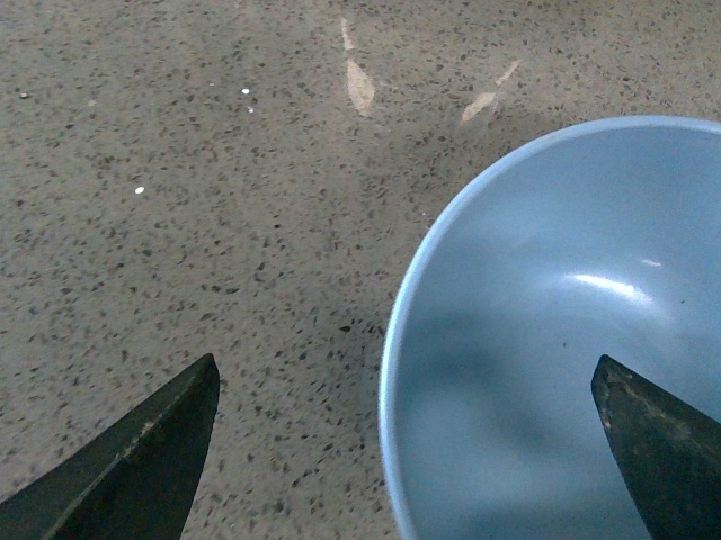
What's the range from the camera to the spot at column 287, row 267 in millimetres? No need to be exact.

I'd say 152 mm.

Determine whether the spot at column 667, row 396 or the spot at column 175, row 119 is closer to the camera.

Closer: the spot at column 667, row 396

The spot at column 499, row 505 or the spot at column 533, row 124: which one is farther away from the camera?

The farther one is the spot at column 533, row 124.

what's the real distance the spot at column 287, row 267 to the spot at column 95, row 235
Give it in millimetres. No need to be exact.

It comes to 68 mm.

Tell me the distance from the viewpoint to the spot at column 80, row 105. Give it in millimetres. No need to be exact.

It's 169 mm away.

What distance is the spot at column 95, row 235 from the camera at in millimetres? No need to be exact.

It's about 153 mm away.

